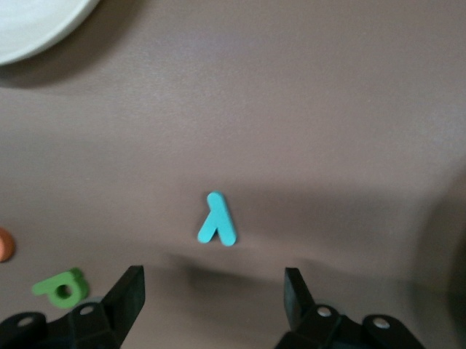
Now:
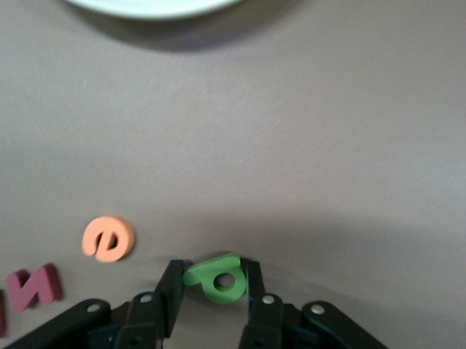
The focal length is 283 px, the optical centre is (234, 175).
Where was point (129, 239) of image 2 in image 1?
[5, 245]
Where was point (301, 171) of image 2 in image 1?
[138, 182]
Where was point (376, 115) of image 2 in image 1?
[197, 128]
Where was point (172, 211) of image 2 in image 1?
[40, 220]
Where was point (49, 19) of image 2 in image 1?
out of view
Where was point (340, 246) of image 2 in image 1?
[177, 244]
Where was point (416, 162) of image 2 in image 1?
[235, 168]
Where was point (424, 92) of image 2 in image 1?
[239, 105]
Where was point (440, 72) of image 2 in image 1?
[251, 85]
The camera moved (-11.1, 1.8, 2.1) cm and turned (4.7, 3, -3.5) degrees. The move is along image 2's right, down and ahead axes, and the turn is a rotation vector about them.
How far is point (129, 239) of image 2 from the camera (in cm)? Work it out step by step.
Same point in image 1: (5, 245)
Lens distortion: small
Without the rotation = (5, 245) rotated by (-4.7, -3, 3.5) degrees = (-31, 258)
Shift in x = -31 - 129 = -160 px
Pixels from centre = -31 - 234 = -265 px
Depth = (focal length * move right - pixels from centre * move ahead) / shift = (283 * (-11.1) - (-265) * 2.1) / (-160) = (-3141.3 - (-556.5)) / (-160) = -2584.8 / (-160) = 16.2 cm
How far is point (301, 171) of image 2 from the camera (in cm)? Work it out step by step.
Same point in image 1: (138, 182)
Lens distortion: small
Without the rotation = (138, 182) rotated by (-4.7, -3, 3.5) degrees = (120, 199)
Shift in x = 120 - 301 = -181 px
Pixels from centre = 120 - 234 = -114 px
Depth = (focal length * move right - pixels from centre * move ahead) / shift = (283 * (-11.1) - (-114) * 2.1) / (-181) = (-3141.3 - (-239.4)) / (-181) = -2901.9 / (-181) = 16.0 cm
